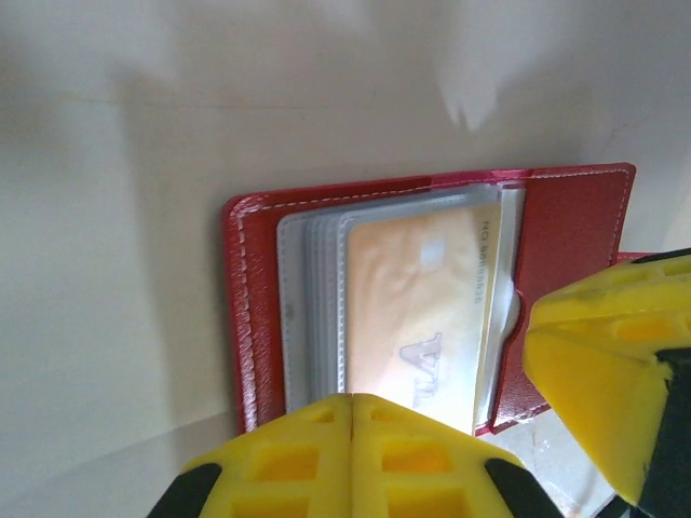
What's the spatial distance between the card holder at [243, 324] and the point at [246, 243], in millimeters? 17 millimeters
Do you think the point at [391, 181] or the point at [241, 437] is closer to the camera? The point at [241, 437]
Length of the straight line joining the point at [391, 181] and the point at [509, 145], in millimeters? 52 millimeters
